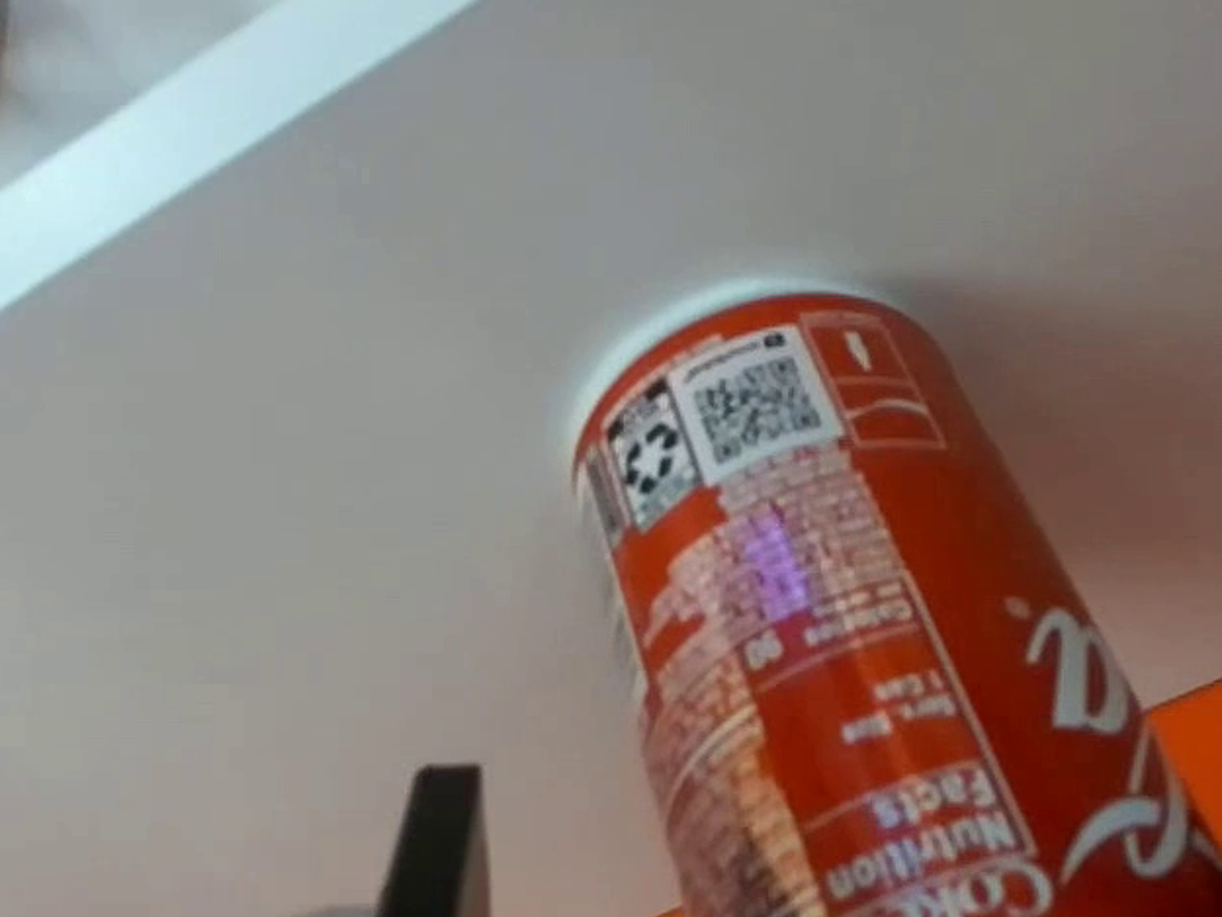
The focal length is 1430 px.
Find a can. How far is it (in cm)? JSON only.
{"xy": [966, 906], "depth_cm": 13.7}
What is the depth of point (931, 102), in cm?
17.1
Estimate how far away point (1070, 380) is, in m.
0.211
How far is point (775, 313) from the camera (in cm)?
18.3
